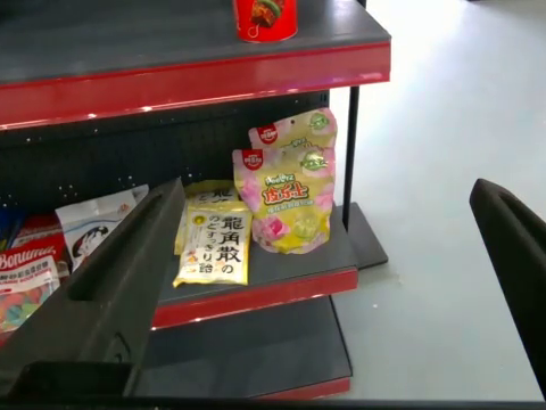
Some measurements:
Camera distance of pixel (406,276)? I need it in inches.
49.2 in
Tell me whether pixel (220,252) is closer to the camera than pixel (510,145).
yes
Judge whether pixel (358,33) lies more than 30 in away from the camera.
no
